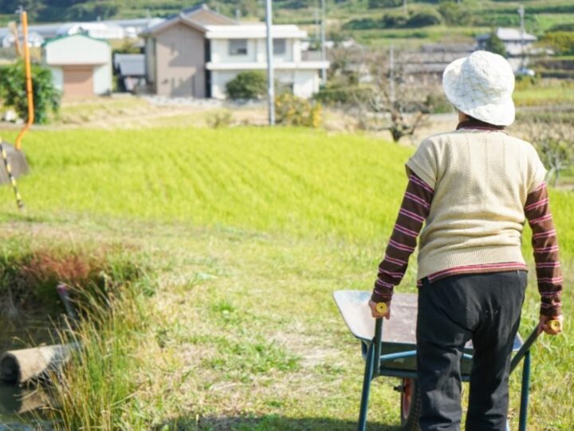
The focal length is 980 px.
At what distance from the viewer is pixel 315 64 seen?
50750mm

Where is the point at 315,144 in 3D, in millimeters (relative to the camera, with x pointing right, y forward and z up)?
(584, 20281, 1455)

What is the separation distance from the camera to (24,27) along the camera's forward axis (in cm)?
1307

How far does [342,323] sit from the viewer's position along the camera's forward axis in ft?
19.8

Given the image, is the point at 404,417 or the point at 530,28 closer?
the point at 404,417

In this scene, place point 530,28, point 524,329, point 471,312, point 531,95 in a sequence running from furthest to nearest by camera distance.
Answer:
1. point 530,28
2. point 531,95
3. point 524,329
4. point 471,312

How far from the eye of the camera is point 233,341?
5633 mm

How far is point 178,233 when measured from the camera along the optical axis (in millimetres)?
10266

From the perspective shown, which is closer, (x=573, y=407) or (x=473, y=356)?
(x=473, y=356)

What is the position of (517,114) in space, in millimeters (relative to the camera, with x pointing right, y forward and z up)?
(7189, 30625, 3141)

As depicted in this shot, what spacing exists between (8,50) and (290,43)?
21.2 metres

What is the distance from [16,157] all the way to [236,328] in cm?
1102

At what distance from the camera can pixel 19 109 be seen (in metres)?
31.3

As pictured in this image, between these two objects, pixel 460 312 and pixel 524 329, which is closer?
pixel 460 312

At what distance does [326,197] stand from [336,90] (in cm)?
3521

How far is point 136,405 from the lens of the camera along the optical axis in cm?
476

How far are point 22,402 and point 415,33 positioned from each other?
5601 cm

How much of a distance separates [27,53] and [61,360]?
808cm

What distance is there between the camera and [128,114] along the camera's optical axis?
40875 mm

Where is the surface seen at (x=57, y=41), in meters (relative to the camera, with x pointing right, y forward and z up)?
(-11.09, 47.41, 8.36)

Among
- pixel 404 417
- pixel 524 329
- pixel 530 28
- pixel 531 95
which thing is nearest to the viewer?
pixel 404 417

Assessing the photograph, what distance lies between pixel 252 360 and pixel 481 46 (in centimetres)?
3547

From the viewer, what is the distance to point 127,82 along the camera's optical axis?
5403 centimetres
